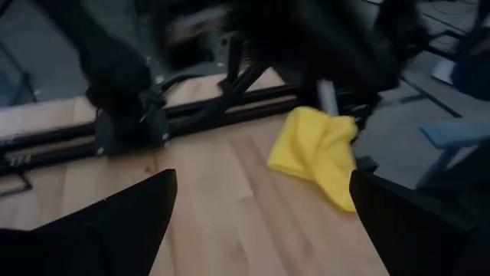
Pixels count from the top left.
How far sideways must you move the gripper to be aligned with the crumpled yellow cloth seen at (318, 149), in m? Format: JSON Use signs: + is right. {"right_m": 0.107}
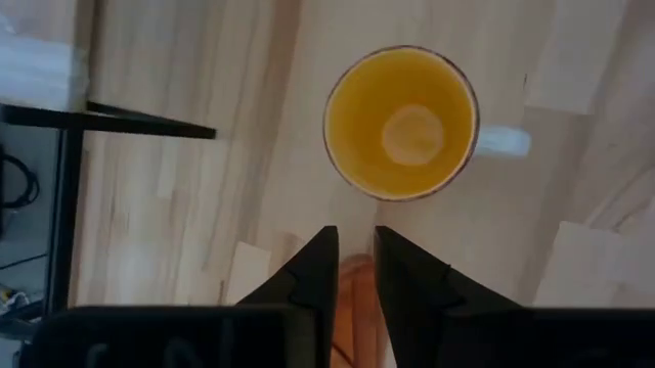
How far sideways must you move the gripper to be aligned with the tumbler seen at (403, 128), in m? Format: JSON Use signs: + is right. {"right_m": 0.040}
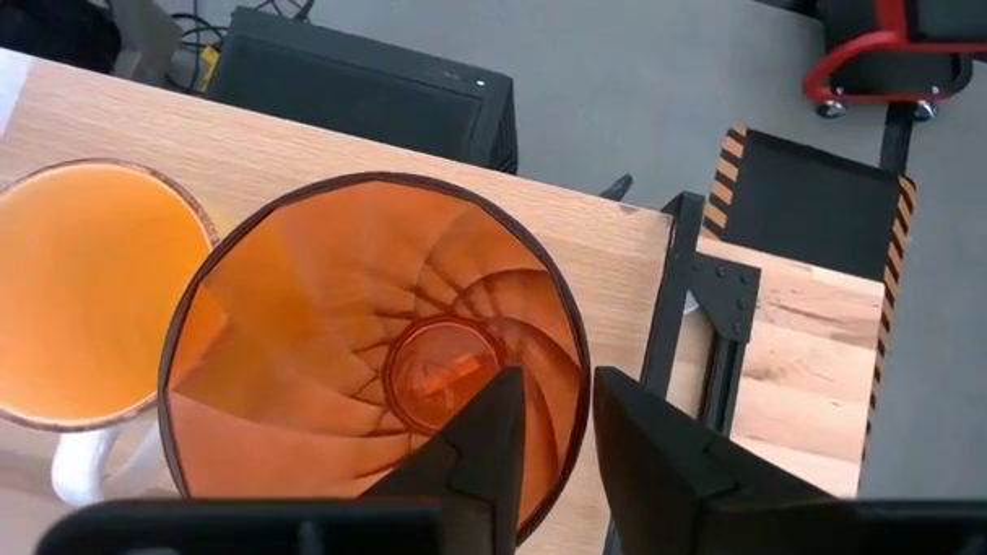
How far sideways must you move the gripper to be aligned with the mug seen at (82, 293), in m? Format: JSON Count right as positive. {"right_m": -0.151}
